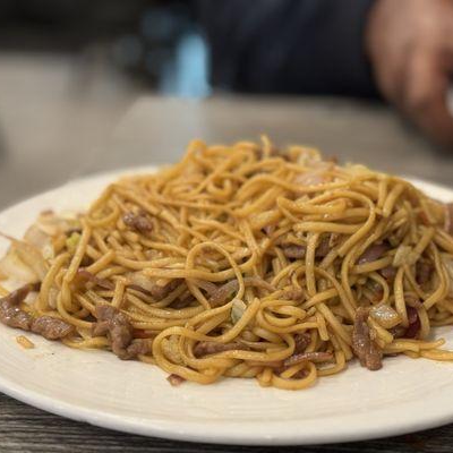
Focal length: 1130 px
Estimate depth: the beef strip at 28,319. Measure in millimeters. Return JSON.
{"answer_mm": 587}
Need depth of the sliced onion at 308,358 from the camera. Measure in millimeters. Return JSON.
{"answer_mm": 569}
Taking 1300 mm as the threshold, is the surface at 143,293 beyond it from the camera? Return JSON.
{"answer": false}
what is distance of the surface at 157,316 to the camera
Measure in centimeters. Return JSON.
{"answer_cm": 60.4}
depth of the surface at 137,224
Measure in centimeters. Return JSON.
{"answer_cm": 65.0}
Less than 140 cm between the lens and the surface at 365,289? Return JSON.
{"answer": true}
